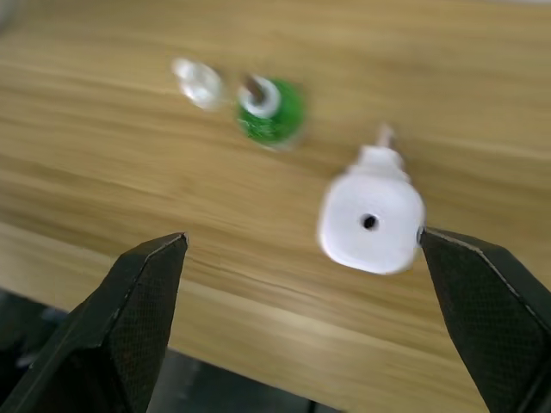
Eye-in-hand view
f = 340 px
Input: Guess how far the heater located at (x=372, y=219) is from the lens. In cm, please. Number only.
Output: 15.7
Input: Tell me the distance from the camera to the spot at pixel (x=204, y=230). In cm, please. Number only.
Output: 25.4
Input: need distance the spot at pixel (x=283, y=289) to the spot at pixel (x=352, y=315)
In cm, please. Number only.
Output: 5.1
Input: What's the range from the camera to the spot at pixel (x=229, y=317) (cm)? Number only.
Output: 24.5
Input: depth from camera for the spot at pixel (x=283, y=289)
In cm, please. Number only.
Output: 24.1
